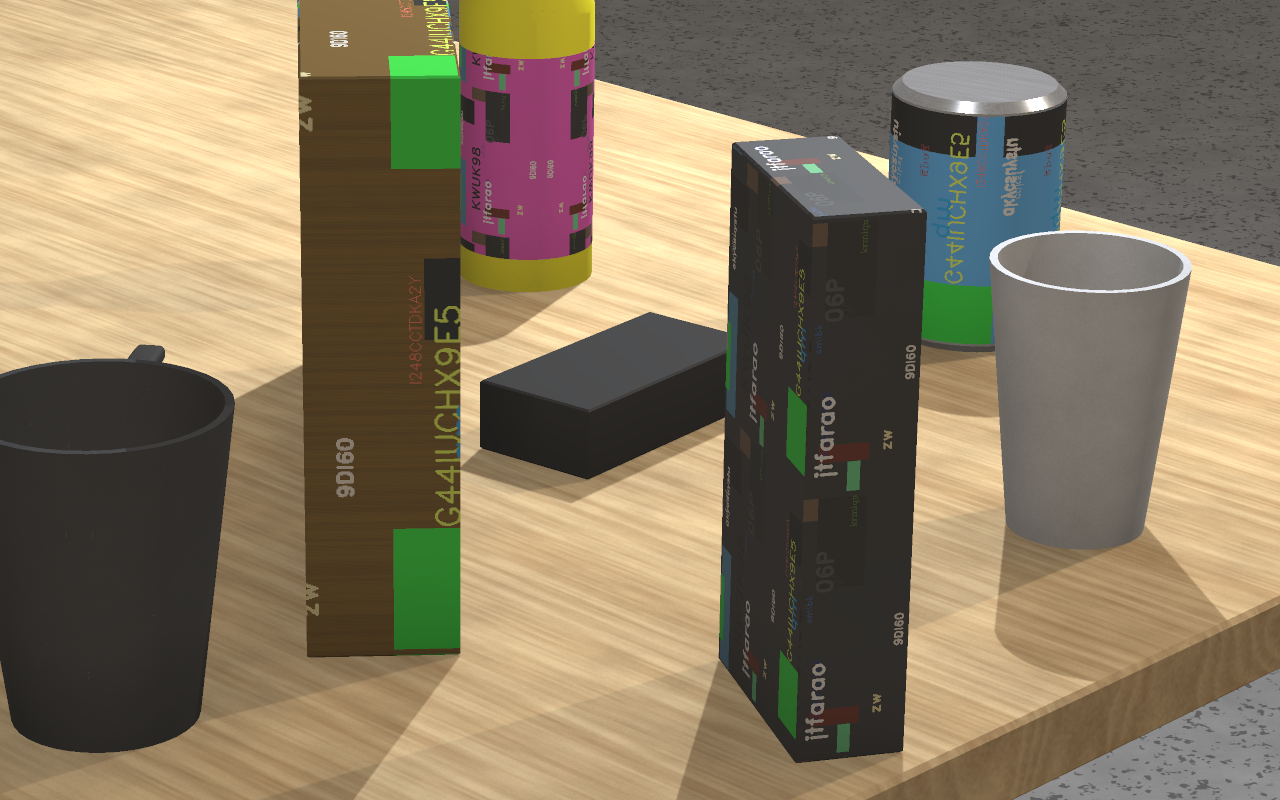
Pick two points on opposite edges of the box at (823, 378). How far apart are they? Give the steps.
Actual size ≈ 20.4 cm
Edge pixels: (814, 760), (830, 136)
Apparent size = √((830 - 814)² + (760 - 136)²) = 624 px
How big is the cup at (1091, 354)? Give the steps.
Actual size ≈ 12.1 cm
Edge pixels: (1091, 231), (1091, 549)
Apparent size = 549 - 231 = 318 px
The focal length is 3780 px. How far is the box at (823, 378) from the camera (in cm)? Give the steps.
Distance = focal length · actual size / apparent size = 3780 · 20.4 / 624 = 123.6 cm
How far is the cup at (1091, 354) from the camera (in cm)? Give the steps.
Distance = focal length · actual size / apparent size = 3780 · 12.1 / 318 = 143.8 cm
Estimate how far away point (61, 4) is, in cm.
214.1
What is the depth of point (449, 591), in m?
1.293
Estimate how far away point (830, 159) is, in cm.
122.0
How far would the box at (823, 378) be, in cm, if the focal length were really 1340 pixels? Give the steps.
Distance = focal length · actual size / apparent size = 1340 · 20.4 / 624 = 43.8 cm
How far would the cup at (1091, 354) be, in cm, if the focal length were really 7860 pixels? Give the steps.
Distance = focal length · actual size / apparent size = 7860 · 12.1 / 318 = 299.1 cm
